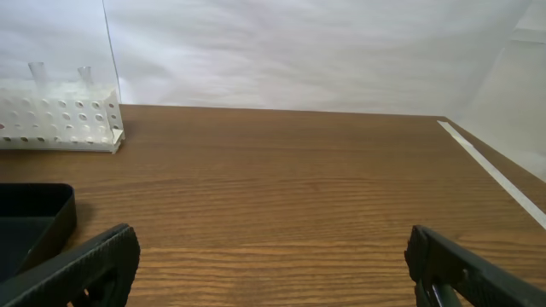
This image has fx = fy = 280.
Operator: Tell me: the point at (471, 243) or the rack seen at (55, 124), which is nearer the camera?
Robot: the point at (471, 243)
Operator: What distance separates the tray seen at (34, 217) from the camera?
Robot: 31.2 centimetres
Operator: Of the point at (255, 214) and the pale strip seen at (490, 170), which has the smaller depth?
Robot: the point at (255, 214)
Operator: Give the 3D distance separating the pale strip seen at (490, 170) and the tray seen at (34, 217).
Robot: 69.9 centimetres
Operator: Report the depth value at the point at (316, 174).
Robot: 44.4 centimetres
